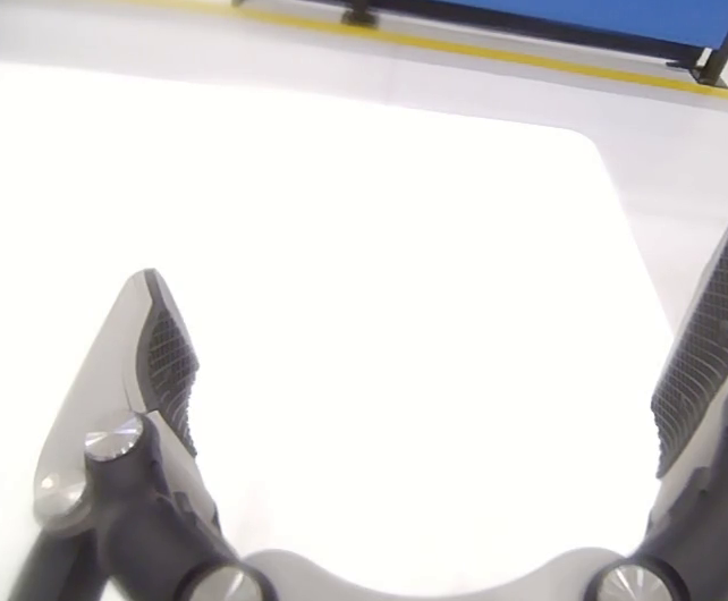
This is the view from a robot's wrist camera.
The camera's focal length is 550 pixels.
(1) If I'm looking through this camera, how far away is the spot at (10, 572)? [inches]
Solution: Estimated at 10.2 in.
(2) delta depth the spot at (695, 54) vs the spot at (57, 450)? [inches]
Solution: Close to 73.1 in.
(3) What's farther from the viewpoint: the spot at (614, 463) or the spot at (645, 45)?
Solution: The spot at (645, 45) sits farther back.
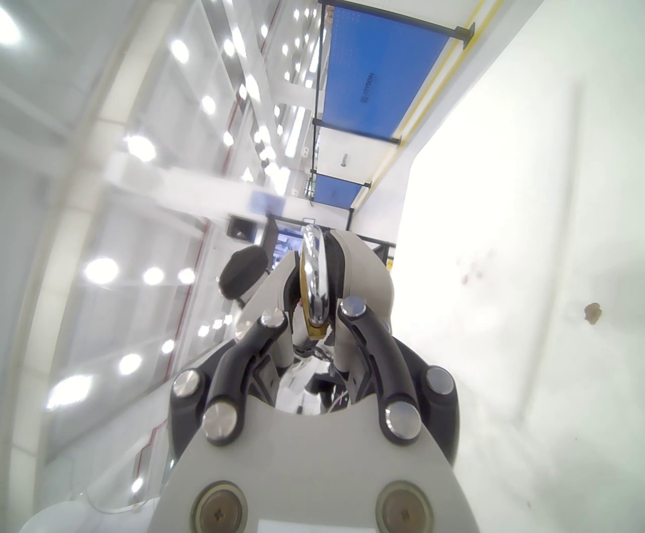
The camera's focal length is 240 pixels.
(4) If I'm looking through this camera, how far away is the chrome shackle @ (313, 272)? [inches]
Solution: Estimated at 4.0 in.
(5) delta depth the spot at (355, 137) vs the spot at (143, 162)? [inches]
Solution: Close to 23.3 in.
(6) What's farther from the viewpoint: the spot at (519, 460) or the spot at (384, 360)?
Solution: The spot at (519, 460) sits farther back.
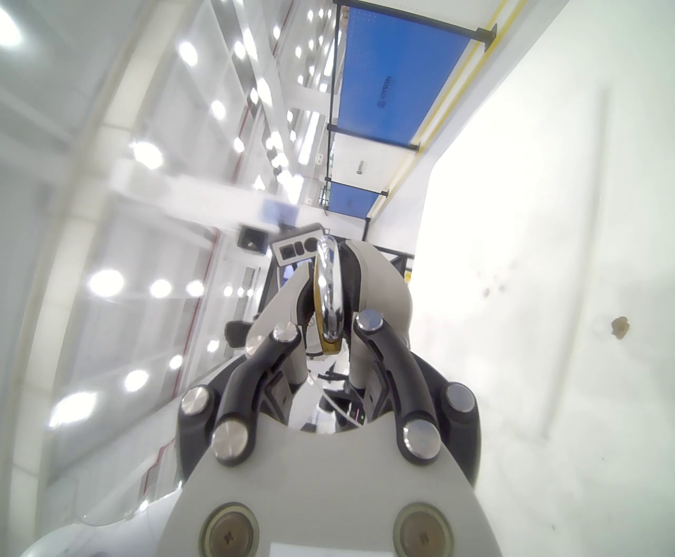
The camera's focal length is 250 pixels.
(7) If I'm looking through this camera, how far away is the chrome shackle @ (327, 296)? [inches]
Solution: Estimated at 3.9 in.
(8) delta depth the spot at (443, 92) vs the spot at (585, 163)? [inches]
Solution: Close to 80.8 in.
(9) What's farther from the viewpoint: the spot at (473, 59) or the spot at (526, 222)?
Solution: The spot at (473, 59) sits farther back.
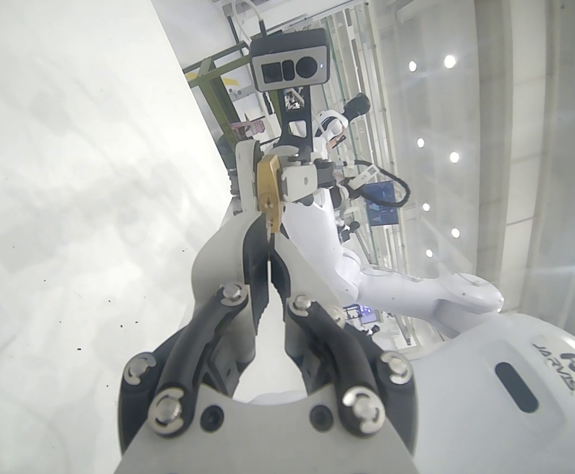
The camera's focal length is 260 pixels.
(10) If I'm looking through this camera, how far away is the spot at (520, 289)? [inches]
Solution: Estimated at 185.6 in.
(11) delta depth the spot at (392, 280) vs the spot at (204, 365)? [inches]
Solution: Close to 19.1 in.
(12) What's farther from the viewpoint: the spot at (266, 65) or the spot at (483, 154)?
Solution: The spot at (483, 154) sits farther back.
